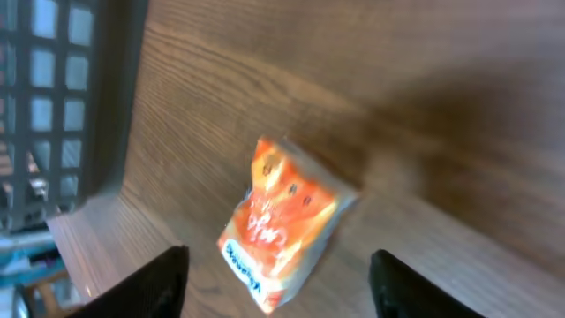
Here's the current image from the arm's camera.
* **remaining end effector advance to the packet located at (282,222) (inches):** 1.4
